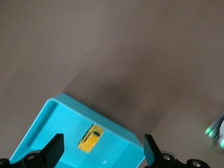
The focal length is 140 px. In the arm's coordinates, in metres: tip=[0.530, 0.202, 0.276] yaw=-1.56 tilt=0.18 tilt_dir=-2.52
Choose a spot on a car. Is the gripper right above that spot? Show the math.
Car: pixel (90, 138)
Spot straight below the gripper: (100, 84)
Error right in the picture ≈ -0.038 m
Error up in the picture ≈ -0.157 m
Picture right, in the arm's axes = (cos(yaw), sin(yaw)) = (cos(-1.56), sin(-1.56)) = (0.011, -1.000)
Picture up, in the arm's axes = (-sin(yaw), cos(yaw)) = (1.000, 0.011)
Move = error right · picture right + error up · picture up = -0.038 · (0.011, -1.000) + (-0.157) · (1.000, 0.011) = (-0.157, 0.036) m
New position = tip + move = (0.530, 0.202) + (-0.157, 0.036) = (0.373, 0.238) m
Length of the move = √((-0.157)² + 0.036²) = 0.161 m
Lined up (within 0.02 m)? 0.161 ≥ 0.02, so no
